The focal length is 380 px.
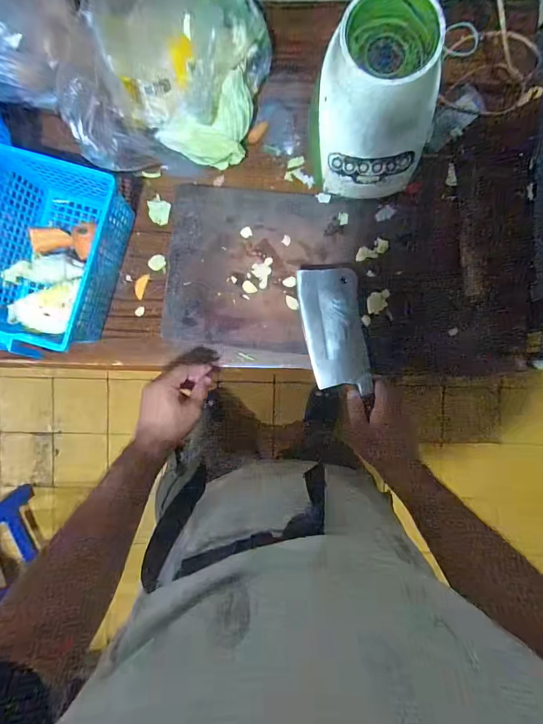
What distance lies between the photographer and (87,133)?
0.47 metres

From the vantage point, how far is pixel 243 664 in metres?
0.20

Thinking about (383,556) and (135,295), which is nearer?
(383,556)

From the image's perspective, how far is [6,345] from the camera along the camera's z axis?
0.50m

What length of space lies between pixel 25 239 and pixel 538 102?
807mm

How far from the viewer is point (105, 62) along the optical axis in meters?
0.49

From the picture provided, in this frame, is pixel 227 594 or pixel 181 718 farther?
pixel 227 594

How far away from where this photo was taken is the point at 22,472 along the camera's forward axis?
1.51 metres

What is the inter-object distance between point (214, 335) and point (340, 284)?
207mm

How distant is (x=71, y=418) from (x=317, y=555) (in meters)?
1.41

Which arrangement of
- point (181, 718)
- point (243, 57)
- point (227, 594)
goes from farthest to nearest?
point (243, 57) → point (227, 594) → point (181, 718)

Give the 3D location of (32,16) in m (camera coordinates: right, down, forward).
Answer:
(-0.328, -0.475, 0.524)

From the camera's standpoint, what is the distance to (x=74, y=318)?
507 mm

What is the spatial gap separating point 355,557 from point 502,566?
0.21 m

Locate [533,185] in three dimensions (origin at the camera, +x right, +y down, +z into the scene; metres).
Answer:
(0.406, -0.273, 0.575)

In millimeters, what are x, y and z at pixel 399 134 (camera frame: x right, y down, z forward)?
(163, -290, 477)

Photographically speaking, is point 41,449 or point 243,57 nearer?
point 243,57

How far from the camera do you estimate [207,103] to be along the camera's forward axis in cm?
52.7

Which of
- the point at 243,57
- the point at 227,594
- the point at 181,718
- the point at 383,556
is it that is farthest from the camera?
the point at 243,57

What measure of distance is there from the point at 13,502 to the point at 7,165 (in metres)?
1.30

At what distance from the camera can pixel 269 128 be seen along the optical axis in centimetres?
59.3

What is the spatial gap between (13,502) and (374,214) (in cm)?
155.1

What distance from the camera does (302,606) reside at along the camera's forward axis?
0.23 m
